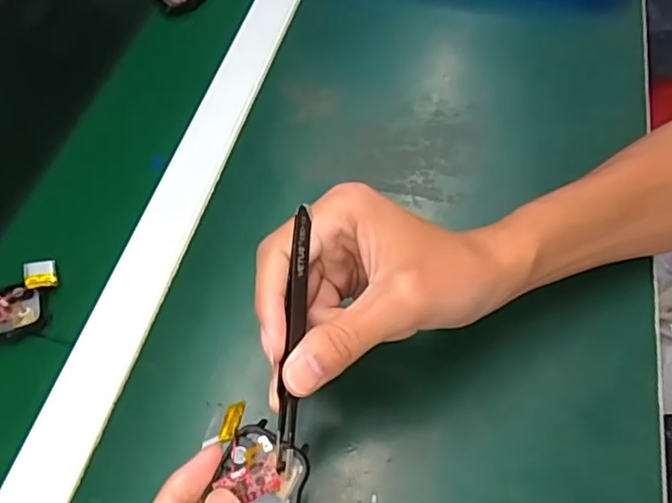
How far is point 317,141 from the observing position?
0.445 meters

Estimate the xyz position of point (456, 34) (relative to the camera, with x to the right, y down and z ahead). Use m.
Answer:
(0.104, -0.189, 0.512)

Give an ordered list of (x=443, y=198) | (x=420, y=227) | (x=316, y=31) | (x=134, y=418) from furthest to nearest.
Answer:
(x=316, y=31), (x=443, y=198), (x=134, y=418), (x=420, y=227)

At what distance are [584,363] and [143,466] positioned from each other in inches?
10.11

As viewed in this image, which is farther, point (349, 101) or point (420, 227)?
point (349, 101)

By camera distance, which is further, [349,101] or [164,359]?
[349,101]

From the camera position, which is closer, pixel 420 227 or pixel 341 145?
pixel 420 227

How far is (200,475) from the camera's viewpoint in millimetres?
246

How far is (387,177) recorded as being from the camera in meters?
0.418

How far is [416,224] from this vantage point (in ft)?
0.929

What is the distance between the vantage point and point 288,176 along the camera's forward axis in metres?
0.425

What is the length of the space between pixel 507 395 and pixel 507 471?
1.62 inches

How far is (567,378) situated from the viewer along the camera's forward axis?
13.38 inches

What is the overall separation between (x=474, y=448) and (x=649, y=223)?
16.4 cm

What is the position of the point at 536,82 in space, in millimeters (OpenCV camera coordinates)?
(157, -133, 466)

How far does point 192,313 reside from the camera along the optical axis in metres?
0.360

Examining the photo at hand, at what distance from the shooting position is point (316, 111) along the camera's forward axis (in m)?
0.462

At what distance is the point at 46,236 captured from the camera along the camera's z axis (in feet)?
1.289

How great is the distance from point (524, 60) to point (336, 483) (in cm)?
36.4

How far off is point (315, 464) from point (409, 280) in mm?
124

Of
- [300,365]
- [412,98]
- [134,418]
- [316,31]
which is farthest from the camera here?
[316,31]

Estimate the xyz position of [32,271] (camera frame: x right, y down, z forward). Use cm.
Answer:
(-19.9, 1.3, 36.9)

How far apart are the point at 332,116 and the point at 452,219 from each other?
13.1 centimetres
